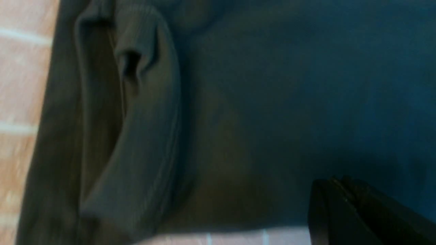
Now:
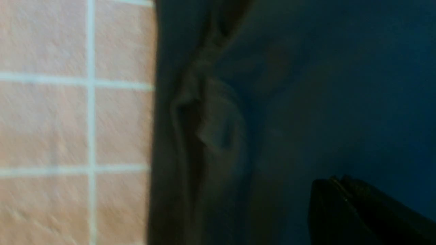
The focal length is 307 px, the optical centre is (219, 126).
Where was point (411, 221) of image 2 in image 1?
on the gripper
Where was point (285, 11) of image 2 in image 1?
out of view
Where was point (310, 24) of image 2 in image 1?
out of view
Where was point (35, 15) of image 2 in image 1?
out of view
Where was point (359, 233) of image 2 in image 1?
on the gripper
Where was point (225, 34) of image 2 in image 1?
out of view
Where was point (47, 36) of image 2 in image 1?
out of view
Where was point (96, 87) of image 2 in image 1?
out of view
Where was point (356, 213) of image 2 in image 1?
on the gripper
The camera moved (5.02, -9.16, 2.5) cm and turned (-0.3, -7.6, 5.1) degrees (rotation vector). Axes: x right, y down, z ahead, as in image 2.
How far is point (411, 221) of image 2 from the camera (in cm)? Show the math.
In image 1: it moves with the camera, so can't triangulate
Depth by eye ≈ 9.0 cm
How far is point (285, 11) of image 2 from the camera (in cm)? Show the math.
In image 1: out of view, so can't triangulate
Depth by eye ≈ 15.8 cm
